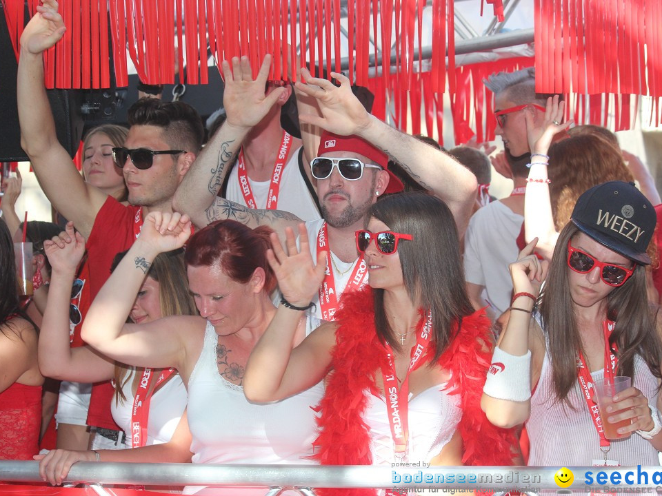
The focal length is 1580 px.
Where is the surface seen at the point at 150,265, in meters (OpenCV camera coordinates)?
(-0.69, 0.07, 6.06)

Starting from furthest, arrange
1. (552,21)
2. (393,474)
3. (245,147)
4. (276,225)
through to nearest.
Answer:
(245,147)
(276,225)
(552,21)
(393,474)

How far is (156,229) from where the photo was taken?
5930 mm

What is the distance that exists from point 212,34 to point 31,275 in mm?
2144

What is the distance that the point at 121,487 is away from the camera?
212 inches

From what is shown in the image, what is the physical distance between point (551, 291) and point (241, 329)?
1182mm

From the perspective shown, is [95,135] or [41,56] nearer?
[41,56]

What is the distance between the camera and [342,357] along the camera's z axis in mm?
5332

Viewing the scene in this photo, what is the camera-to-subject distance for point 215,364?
5644 millimetres

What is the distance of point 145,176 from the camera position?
23.7 feet

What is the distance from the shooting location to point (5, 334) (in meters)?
6.24

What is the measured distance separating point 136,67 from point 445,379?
1532 mm

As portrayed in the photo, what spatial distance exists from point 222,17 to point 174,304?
4.43 ft

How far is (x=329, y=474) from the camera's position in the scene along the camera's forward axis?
13.7ft

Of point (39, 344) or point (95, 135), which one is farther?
point (95, 135)

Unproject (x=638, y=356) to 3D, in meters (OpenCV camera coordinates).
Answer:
(1.04, 0.37, 5.33)

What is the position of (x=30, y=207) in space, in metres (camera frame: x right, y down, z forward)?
(-4.18, -0.56, 21.98)

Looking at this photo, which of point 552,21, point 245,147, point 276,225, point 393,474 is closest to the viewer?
point 393,474

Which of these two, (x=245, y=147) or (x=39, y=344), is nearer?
(x=39, y=344)

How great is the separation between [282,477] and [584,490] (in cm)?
80

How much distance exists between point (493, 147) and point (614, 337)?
32.5 feet

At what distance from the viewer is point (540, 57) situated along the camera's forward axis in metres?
5.60

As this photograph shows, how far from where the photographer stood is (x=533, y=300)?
196 inches
